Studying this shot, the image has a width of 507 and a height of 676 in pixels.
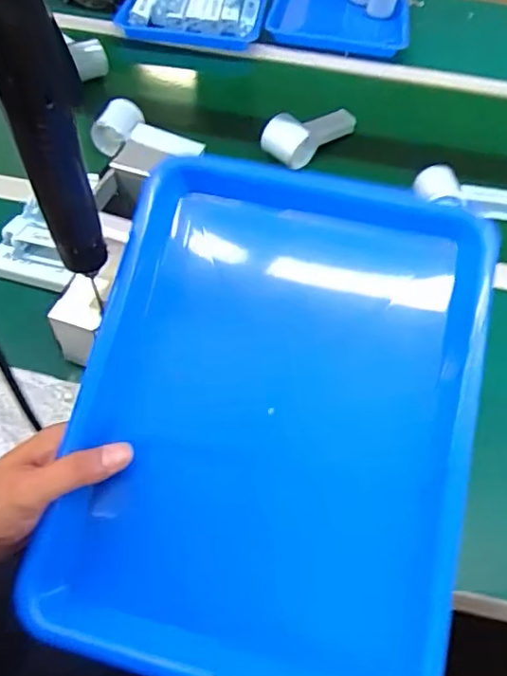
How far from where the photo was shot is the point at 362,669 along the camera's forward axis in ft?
1.104

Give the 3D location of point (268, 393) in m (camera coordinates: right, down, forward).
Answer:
(0.011, 0.041, 0.410)

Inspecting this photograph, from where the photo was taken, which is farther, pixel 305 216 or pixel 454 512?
pixel 305 216

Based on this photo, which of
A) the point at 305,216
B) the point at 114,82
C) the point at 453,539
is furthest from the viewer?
the point at 114,82

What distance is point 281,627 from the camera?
361 mm

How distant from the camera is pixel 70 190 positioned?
34.7cm

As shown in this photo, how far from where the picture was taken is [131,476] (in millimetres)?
388

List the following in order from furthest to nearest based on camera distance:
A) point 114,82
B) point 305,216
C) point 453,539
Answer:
point 114,82
point 305,216
point 453,539

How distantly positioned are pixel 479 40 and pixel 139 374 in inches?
45.63

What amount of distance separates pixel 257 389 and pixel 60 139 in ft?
0.697

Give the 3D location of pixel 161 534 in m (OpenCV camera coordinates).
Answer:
(-0.063, 0.133, 0.385)

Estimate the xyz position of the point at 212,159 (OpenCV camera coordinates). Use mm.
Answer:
(-30, -131, 405)

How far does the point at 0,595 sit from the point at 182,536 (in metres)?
0.292

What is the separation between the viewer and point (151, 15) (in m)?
0.979

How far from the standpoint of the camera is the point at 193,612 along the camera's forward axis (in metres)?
0.369

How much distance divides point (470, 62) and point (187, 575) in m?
1.249

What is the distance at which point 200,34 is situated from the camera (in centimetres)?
95.9

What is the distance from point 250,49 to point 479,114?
1.395ft

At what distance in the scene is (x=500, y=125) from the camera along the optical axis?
990 millimetres

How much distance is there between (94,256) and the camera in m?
0.396

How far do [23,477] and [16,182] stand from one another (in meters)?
0.498

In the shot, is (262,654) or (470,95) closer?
(262,654)

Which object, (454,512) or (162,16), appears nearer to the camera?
(454,512)
